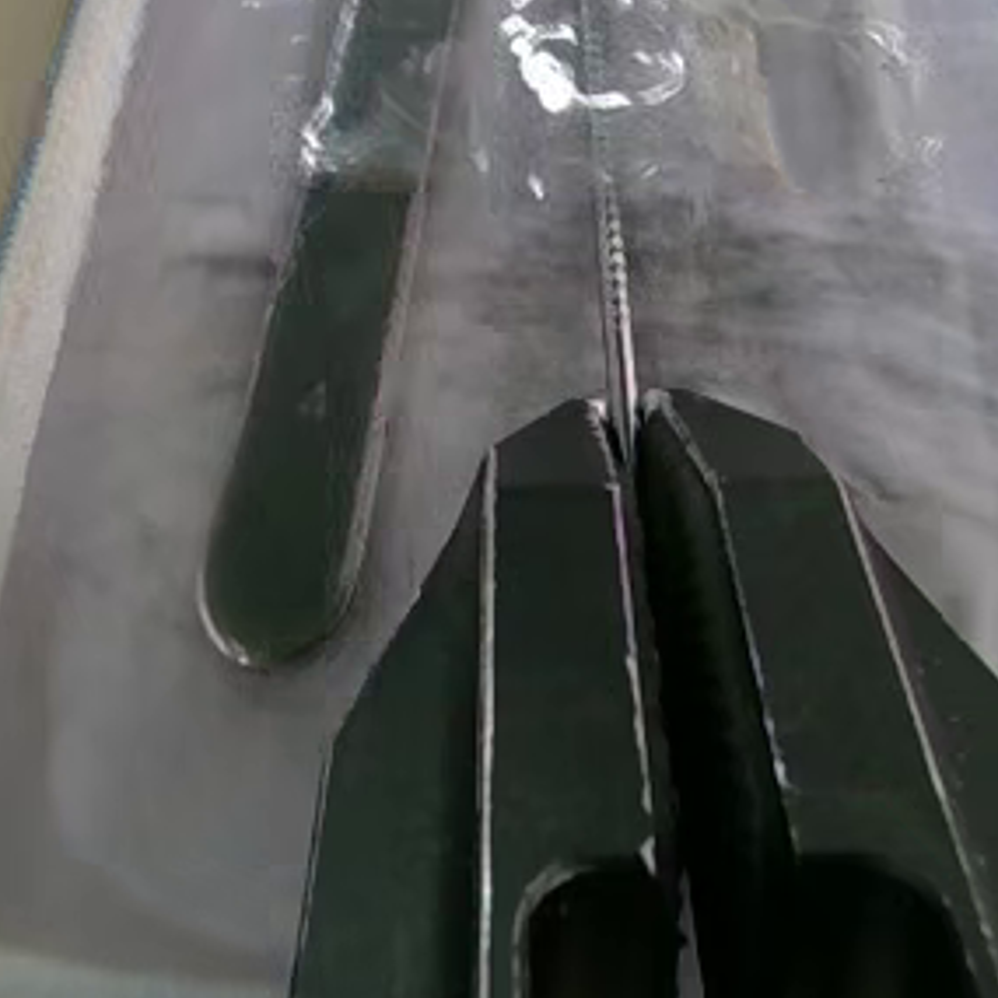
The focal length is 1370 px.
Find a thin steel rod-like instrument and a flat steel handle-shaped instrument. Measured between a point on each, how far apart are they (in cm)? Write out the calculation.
Thin steel rod-like instrument: pixel (604, 190), depth ≈ 11.6 cm
Flat steel handle-shaped instrument: pixel (351, 218), depth ≈ 11.6 cm
Offset in the image plane ≈ 2.1 cm
Depth offset = 11.6 - 11.6 = 0.0 cm
Distance = sqrt(offset in the image plane^2 + depth offset^2) = sqrt(2.1^2 + 0.0^2) = 2.1 cm
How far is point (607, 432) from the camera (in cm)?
10.1
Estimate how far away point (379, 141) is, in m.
0.119
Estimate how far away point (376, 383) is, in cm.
10.8
